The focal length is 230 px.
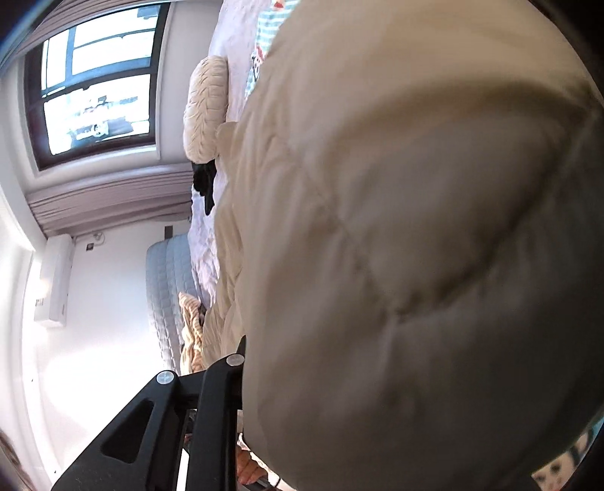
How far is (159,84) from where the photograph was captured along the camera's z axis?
1.108 m

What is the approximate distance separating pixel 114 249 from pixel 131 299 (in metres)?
0.591

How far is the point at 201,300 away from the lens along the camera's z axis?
4.144 feet

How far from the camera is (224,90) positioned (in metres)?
0.479

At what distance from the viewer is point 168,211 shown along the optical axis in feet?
6.813

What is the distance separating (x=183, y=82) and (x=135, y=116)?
0.654 metres

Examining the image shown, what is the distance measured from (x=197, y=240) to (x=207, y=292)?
0.361m

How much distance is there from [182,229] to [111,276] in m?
0.872

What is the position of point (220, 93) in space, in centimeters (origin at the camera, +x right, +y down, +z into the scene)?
(-20.1, -43.7, 47.7)

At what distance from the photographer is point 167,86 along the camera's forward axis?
1.153 meters

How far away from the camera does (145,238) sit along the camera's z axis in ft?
6.325

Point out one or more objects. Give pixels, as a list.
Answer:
- coat (396, 226)

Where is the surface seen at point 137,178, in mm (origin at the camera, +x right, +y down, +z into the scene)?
(-1352, -672, 1549)

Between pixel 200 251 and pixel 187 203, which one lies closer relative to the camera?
pixel 200 251

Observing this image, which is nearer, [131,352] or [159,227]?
[131,352]

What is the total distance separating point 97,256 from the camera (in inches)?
62.95

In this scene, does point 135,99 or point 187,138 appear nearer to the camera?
point 187,138

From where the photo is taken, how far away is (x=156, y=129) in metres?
1.403
